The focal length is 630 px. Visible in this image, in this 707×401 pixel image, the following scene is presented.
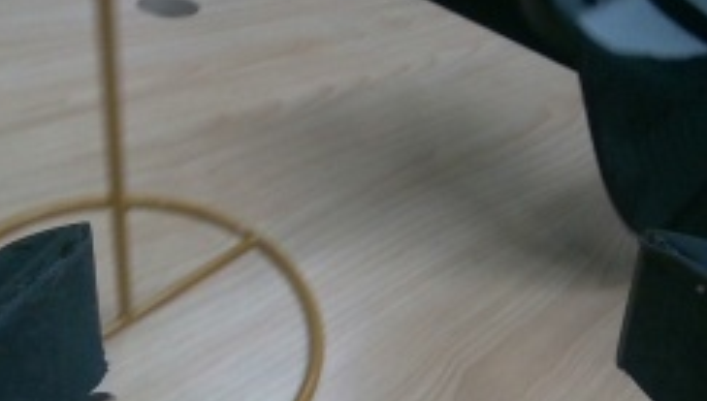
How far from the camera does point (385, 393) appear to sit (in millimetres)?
244

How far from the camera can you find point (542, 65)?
1.849 feet

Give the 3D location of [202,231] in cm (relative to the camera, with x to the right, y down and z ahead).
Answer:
(-7.3, 1.5, 29.8)

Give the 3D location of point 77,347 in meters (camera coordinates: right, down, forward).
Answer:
(-0.038, 0.020, 0.083)

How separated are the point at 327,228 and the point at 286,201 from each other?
2.8 centimetres

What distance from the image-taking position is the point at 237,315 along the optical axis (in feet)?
0.854

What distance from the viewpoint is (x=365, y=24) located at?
564 mm

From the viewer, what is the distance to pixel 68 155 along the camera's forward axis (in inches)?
12.82

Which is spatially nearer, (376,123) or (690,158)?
(690,158)

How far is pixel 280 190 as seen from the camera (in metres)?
0.340

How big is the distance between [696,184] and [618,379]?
0.096 meters

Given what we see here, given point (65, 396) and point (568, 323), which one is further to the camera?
point (568, 323)

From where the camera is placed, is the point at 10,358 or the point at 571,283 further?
the point at 571,283

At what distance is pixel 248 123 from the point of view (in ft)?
1.277

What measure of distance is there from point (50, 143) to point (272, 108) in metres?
0.137

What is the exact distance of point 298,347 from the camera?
0.832ft

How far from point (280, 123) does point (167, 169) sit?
0.089 meters

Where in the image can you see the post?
(112,108)
